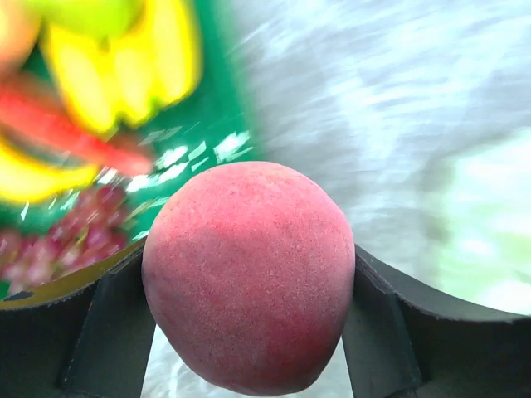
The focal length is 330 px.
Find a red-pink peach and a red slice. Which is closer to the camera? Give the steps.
Red-pink peach: at (250, 265), depth ≈ 9.5 cm
Red slice: at (67, 124), depth ≈ 23.4 cm
Comparison: 9.5 < 23.4
Closer: red-pink peach
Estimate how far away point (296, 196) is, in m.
0.103
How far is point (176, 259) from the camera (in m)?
0.097
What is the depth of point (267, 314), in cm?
9.3
